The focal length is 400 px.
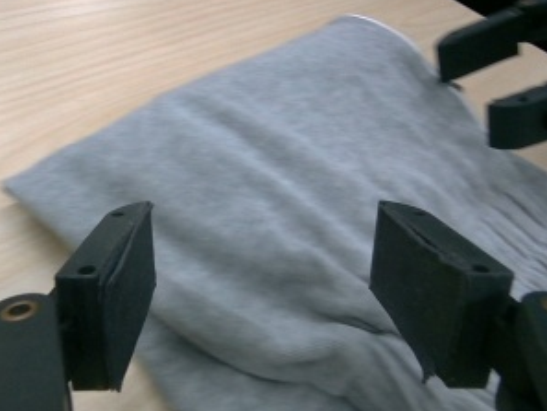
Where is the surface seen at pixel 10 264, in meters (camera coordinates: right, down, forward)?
(-0.099, 0.022, 0.142)

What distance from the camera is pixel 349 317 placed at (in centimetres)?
15.6

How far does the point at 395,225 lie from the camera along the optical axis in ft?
0.306

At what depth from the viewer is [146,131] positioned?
170 millimetres

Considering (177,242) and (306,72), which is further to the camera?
(306,72)

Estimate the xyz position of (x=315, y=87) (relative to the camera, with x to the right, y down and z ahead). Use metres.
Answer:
(0.022, -0.063, 0.216)

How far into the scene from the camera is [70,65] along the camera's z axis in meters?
0.216

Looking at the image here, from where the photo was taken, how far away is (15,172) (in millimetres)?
165

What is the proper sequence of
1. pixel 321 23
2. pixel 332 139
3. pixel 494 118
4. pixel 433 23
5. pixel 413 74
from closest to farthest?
pixel 494 118
pixel 332 139
pixel 413 74
pixel 321 23
pixel 433 23

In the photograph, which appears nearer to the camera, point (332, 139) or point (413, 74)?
point (332, 139)

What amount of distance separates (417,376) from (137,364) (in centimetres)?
10.0

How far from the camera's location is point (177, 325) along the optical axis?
5.55 inches

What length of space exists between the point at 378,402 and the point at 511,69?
1.141 feet

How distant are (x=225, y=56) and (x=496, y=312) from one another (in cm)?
23.6

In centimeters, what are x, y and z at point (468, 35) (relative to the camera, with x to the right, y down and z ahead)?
(9.9, -8.7, 21.3)

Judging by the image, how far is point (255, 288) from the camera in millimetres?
156

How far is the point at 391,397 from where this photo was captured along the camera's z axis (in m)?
0.147

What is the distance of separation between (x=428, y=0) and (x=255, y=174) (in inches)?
14.58

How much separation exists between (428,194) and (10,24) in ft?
0.843

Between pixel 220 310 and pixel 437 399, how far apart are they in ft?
0.273

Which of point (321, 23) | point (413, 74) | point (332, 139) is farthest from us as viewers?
point (321, 23)

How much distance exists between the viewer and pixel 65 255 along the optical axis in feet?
0.494

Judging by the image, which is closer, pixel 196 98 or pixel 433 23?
pixel 196 98
